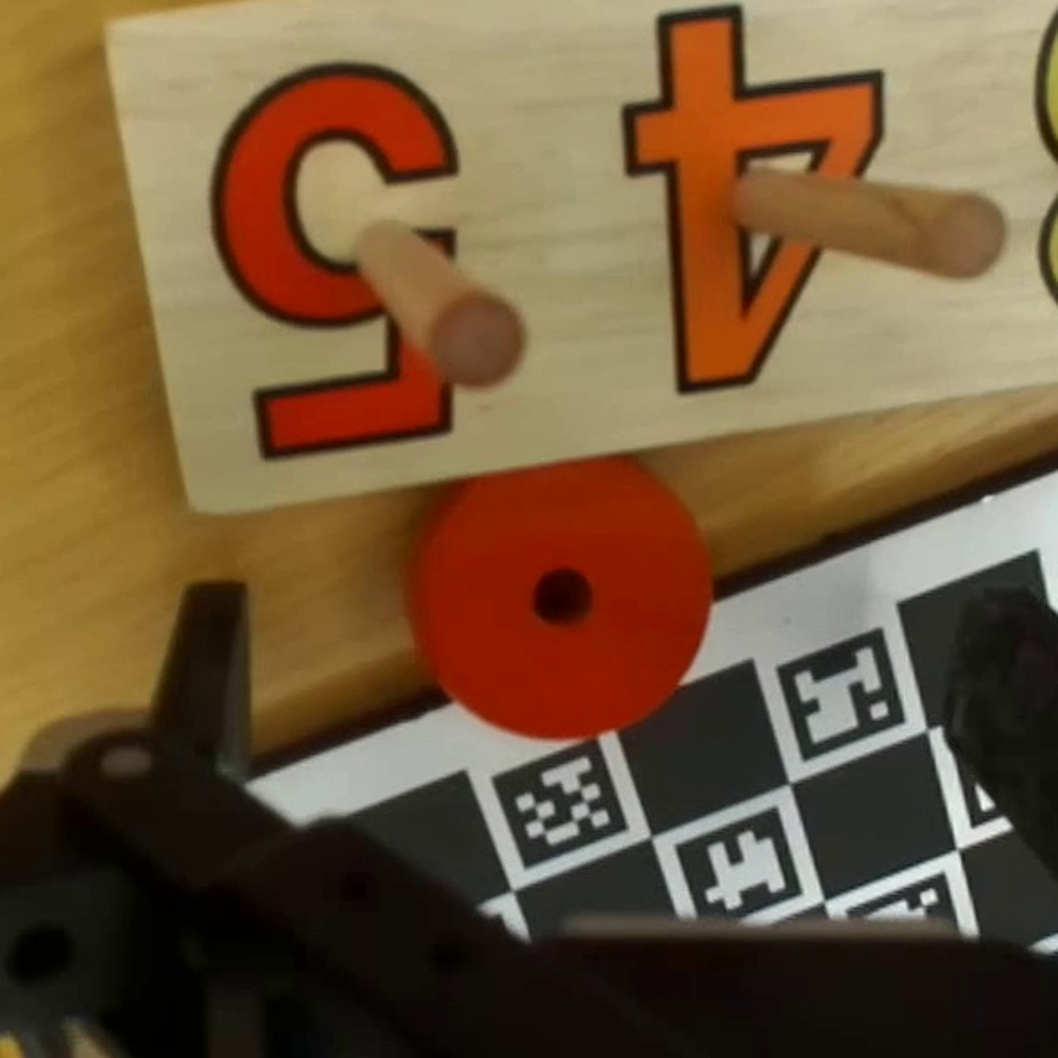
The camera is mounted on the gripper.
Not the length, the width: how wide is the orange-red circle? 0.036 meters.
What's the distance to the number board from the camera position? 0.141 meters.
